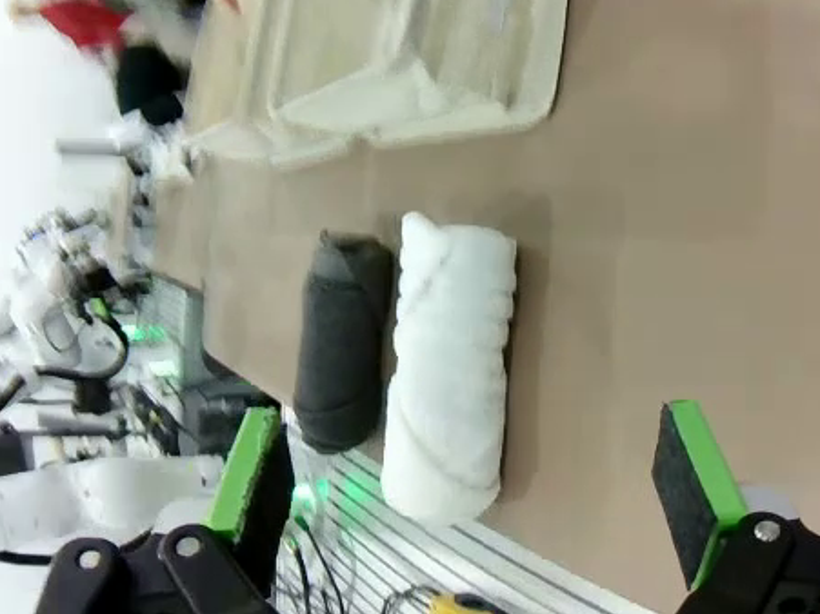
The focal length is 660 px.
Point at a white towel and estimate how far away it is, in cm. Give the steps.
Position in the image: (457, 284)
Opposite edges: (437, 522), (461, 225)
Size in the image = √((461 - 437)² + (522 - 225)²) = 298 px
Physical size ≈ 20.8 cm
Distance = focal length × physical size / size in the image = 660 × 20.8 / 298 = 46.1 cm
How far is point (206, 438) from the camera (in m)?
2.116
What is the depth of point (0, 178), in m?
3.695
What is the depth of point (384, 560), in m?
0.864
